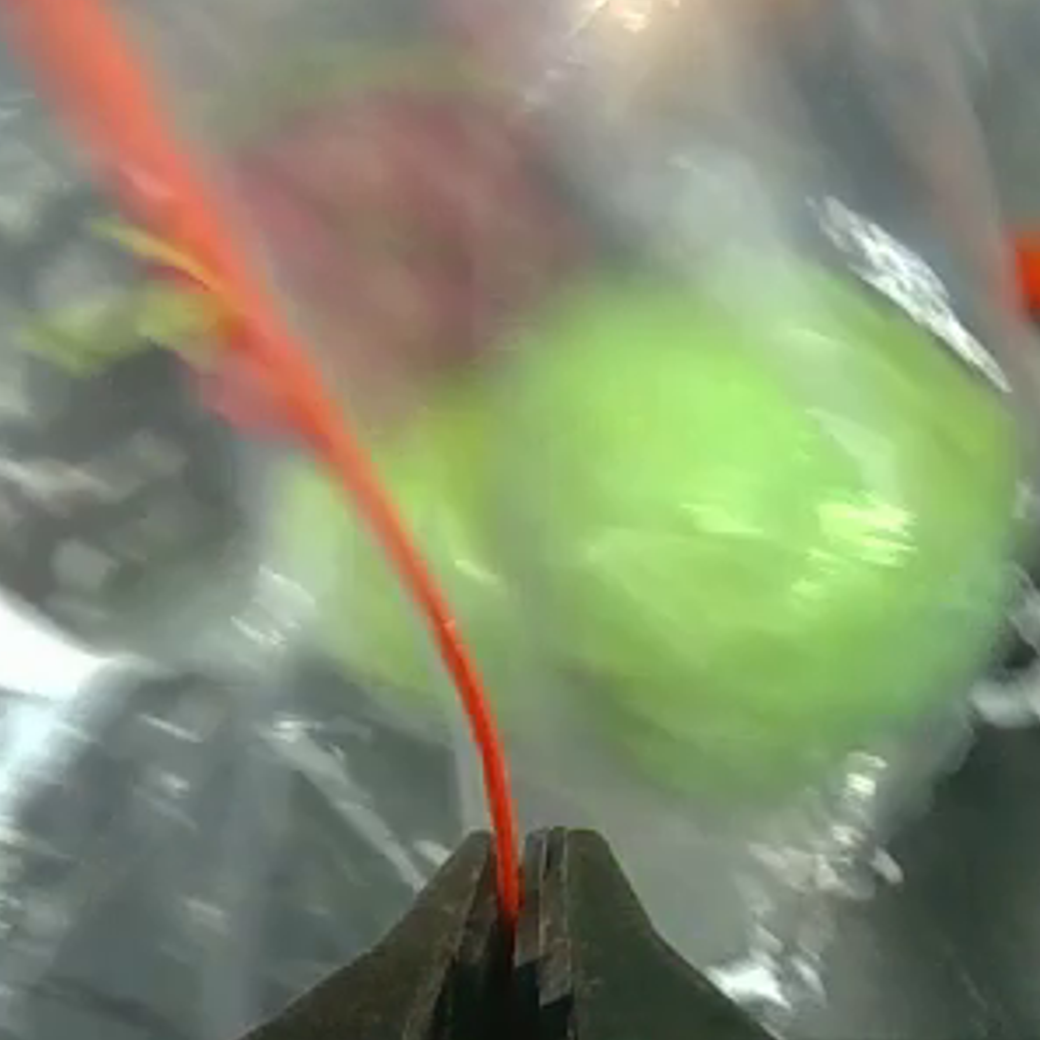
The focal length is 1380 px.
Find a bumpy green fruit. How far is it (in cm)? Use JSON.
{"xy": [761, 495], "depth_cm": 23.9}
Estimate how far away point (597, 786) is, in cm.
29.3
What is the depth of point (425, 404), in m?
0.272
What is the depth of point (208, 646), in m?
0.312
